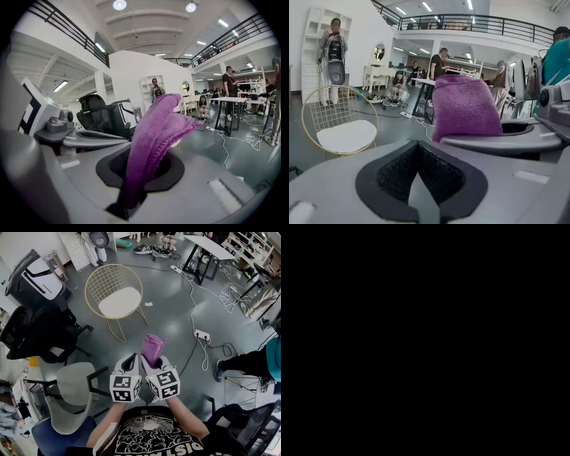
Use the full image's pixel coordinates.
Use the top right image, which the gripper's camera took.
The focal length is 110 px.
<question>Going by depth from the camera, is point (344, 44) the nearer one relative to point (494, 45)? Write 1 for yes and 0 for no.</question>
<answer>1</answer>
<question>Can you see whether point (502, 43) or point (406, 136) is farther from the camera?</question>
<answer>Point (502, 43)</answer>
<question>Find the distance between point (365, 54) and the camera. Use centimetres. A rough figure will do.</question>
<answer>~236 cm</answer>
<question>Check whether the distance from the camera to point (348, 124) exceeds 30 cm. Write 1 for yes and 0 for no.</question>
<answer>1</answer>
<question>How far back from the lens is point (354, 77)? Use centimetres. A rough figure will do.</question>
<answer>~237 cm</answer>
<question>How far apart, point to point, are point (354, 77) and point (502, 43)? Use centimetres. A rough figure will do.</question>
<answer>~482 cm</answer>
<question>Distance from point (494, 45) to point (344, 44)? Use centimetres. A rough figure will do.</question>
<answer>~431 cm</answer>
